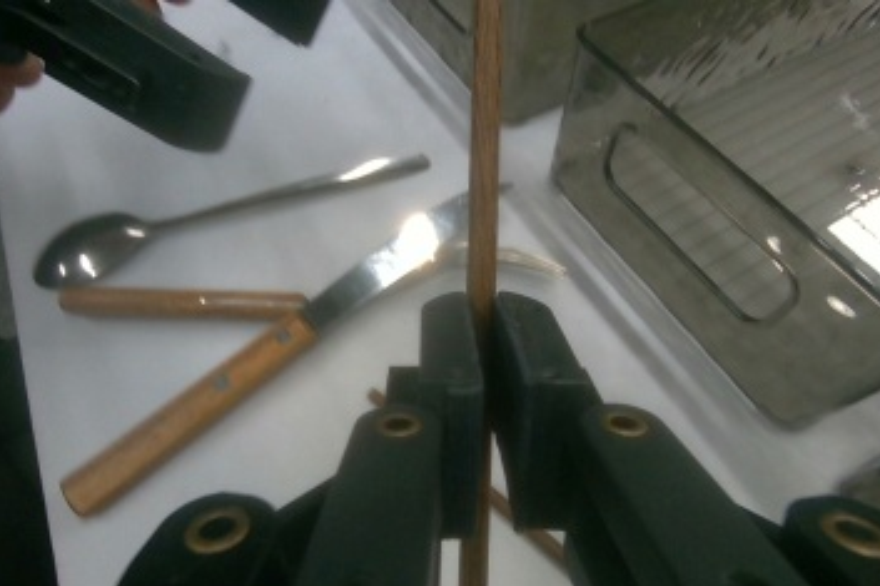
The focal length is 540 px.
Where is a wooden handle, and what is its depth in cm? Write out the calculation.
Position in the image: (98, 482)
Edges: (176, 396), (201, 430)
Size in the image = √((201 − 176)² + (430 − 396)²) = 42 px
Actual size ≈ 1.5 cm
Depth = focal length × actual size ÷ size in the image = 540 × 1.5 ÷ 42 = 19.3 cm
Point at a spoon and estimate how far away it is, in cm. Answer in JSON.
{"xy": [93, 245], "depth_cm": 23.6}
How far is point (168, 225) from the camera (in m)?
0.24
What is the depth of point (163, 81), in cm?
11.0
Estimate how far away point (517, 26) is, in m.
0.23
